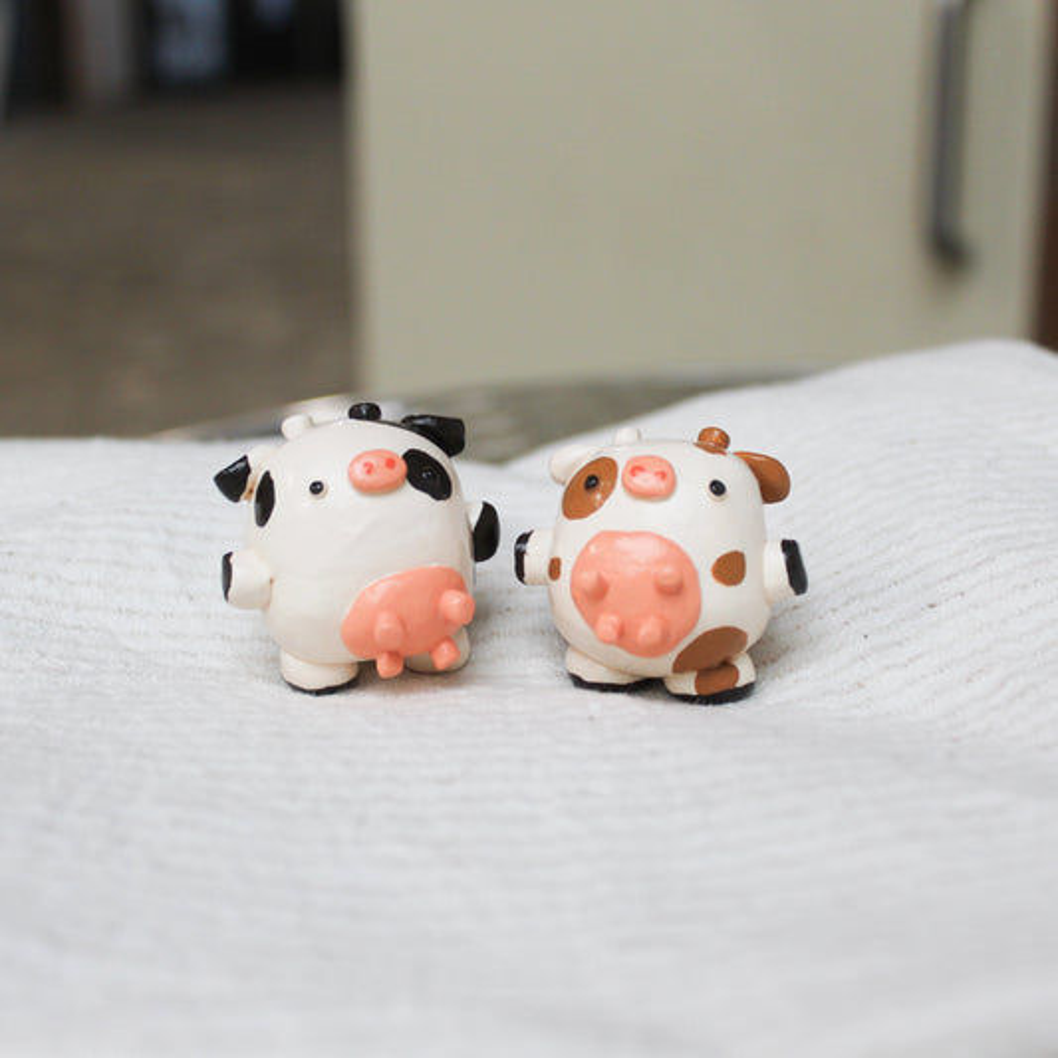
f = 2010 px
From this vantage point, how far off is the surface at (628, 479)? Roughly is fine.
approx. 0.32 m
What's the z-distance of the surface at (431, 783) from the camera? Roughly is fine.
approx. 0.30 m
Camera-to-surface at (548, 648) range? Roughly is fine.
approx. 0.35 m
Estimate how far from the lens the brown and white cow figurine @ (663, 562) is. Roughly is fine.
approx. 0.31 m
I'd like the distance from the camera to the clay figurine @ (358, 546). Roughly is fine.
approx. 0.32 m
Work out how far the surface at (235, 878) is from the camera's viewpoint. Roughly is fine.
approx. 0.28 m
